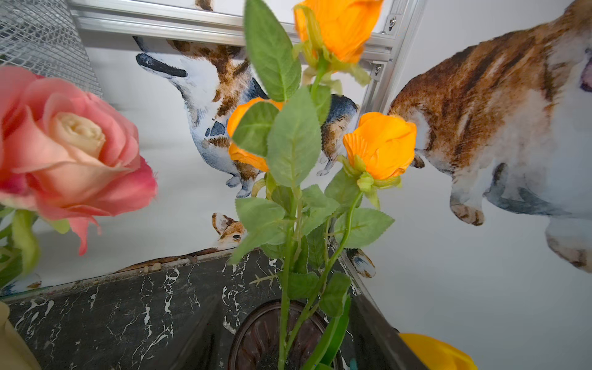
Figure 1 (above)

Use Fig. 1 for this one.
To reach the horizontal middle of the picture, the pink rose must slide right.
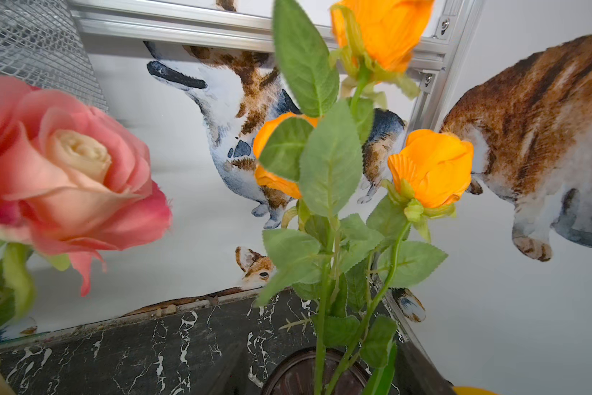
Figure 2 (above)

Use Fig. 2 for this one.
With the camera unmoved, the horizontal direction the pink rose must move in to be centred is right.
